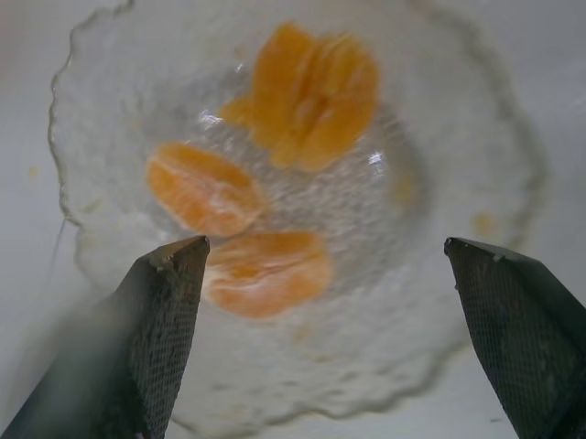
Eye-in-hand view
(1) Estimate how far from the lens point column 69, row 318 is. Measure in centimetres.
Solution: 22.7
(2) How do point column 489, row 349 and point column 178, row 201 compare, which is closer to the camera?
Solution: point column 489, row 349
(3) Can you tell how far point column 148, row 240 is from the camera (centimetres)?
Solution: 20.9
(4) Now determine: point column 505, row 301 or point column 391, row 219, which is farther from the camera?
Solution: point column 391, row 219
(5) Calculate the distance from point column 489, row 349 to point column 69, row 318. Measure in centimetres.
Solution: 23.9
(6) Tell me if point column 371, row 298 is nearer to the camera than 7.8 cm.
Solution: No
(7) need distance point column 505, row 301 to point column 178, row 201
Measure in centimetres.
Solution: 15.6
